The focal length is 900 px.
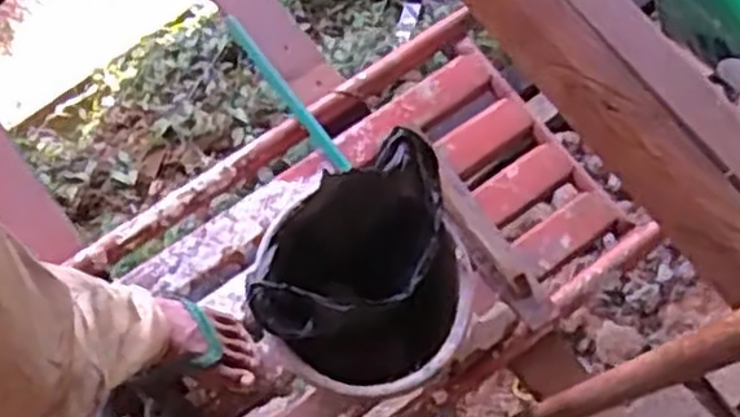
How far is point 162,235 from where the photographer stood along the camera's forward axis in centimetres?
140.0

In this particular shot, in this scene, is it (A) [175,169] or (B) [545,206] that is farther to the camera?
(A) [175,169]

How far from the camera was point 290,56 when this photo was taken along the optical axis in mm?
1612

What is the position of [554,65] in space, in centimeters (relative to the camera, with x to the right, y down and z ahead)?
(17.4, -13.6, 87.3)

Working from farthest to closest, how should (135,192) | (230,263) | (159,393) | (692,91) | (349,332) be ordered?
(135,192)
(692,91)
(230,263)
(159,393)
(349,332)

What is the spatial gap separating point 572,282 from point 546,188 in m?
0.169

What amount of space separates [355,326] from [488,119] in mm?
536

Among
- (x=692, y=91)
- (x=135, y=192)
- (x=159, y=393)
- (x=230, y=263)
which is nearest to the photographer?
(x=159, y=393)

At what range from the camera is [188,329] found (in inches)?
51.61

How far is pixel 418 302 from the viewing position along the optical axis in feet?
3.882

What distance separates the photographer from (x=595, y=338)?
8.480ft

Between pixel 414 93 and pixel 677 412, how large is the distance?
1.384 metres

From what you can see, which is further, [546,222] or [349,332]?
[546,222]

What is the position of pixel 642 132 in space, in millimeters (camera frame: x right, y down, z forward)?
(246, -69, 840)

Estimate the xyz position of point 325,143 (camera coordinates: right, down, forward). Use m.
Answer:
(-0.075, -0.108, 1.485)

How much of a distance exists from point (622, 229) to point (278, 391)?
24.82 inches

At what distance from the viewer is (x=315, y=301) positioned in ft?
3.728

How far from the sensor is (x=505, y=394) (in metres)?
2.501

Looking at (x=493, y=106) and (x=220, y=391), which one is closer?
(x=220, y=391)

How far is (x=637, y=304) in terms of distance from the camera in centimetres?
259.9

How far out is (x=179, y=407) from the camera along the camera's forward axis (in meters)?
1.295

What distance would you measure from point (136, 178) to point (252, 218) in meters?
1.549

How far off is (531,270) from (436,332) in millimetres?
328
